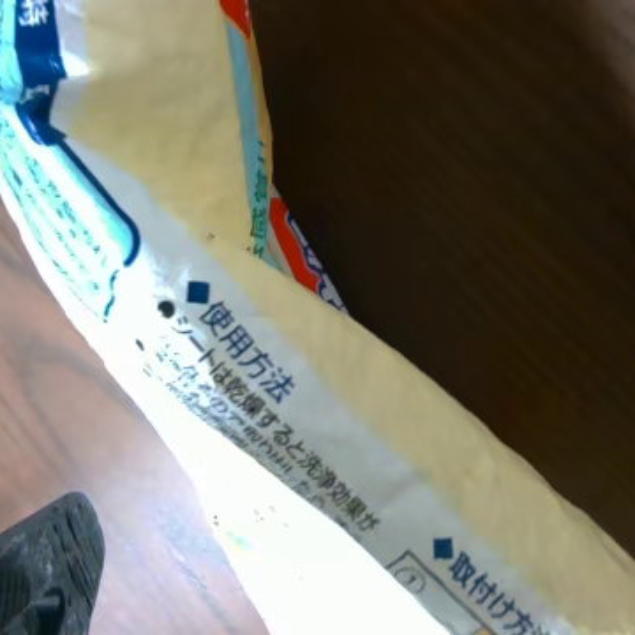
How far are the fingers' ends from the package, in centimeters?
roughly 7 cm

